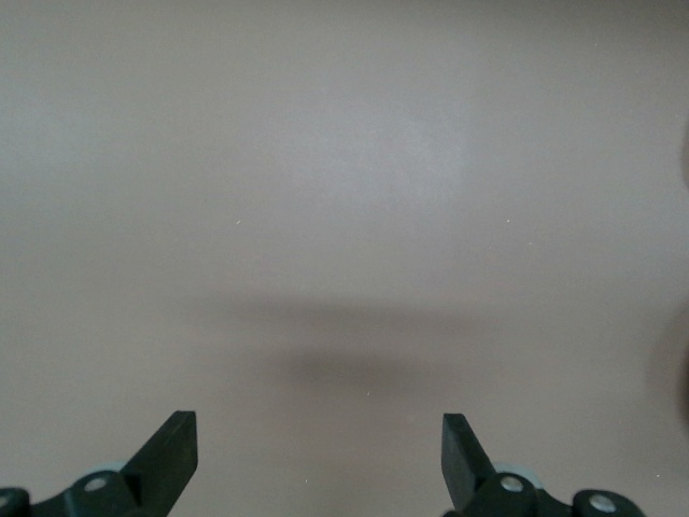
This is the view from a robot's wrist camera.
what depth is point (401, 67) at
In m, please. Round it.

0.50 m

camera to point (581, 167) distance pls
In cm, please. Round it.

50 cm

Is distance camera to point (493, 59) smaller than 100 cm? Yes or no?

yes

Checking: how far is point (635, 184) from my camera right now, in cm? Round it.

50 cm

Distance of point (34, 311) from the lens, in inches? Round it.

22 in

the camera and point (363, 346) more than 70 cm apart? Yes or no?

no

